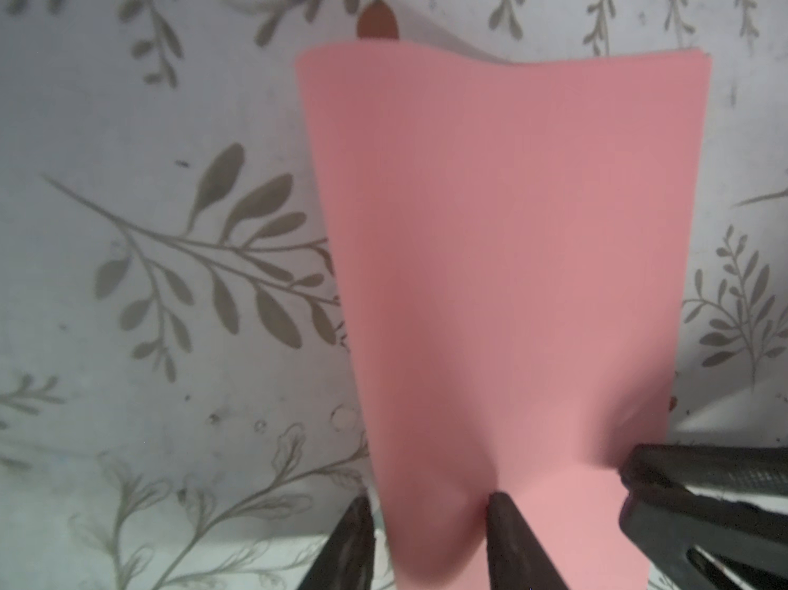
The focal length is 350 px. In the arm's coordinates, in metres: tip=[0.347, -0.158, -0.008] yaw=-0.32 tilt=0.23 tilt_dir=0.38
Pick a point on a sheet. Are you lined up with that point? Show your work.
Sheet: pixel (505, 246)
Going straight down, the gripper lands at: (430, 511)
Offset right in the picture ≈ 0.019 m
Offset up in the picture ≈ 0.066 m
Picture right, in the arm's axes = (cos(yaw), sin(yaw)) = (cos(-0.32), sin(-0.32)) = (0.949, -0.315)
Picture up, in the arm's axes = (-sin(yaw), cos(yaw)) = (0.315, 0.949)
Move = offset right * picture right + offset up * picture up = 0.019 * (0.949, -0.315) + 0.066 * (0.315, 0.949) = (0.039, 0.057) m
Goal = tip + move = (0.347, -0.158) + (0.039, 0.057) = (0.386, -0.101) m
Distance to move = sqrt(0.039^2 + 0.057^2) = 0.069 m
Lined up (within 0.02 m)? 0.069 >= 0.02, so no
